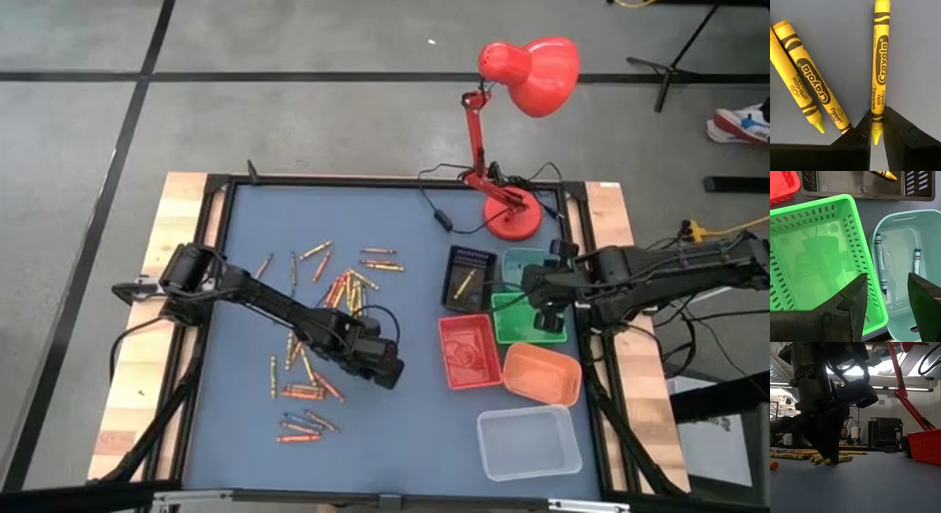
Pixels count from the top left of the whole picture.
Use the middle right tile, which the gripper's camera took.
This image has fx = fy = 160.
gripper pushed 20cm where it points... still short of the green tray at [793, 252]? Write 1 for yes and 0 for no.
0

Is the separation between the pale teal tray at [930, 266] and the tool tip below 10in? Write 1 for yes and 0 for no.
1

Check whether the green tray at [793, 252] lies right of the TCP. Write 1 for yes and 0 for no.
0

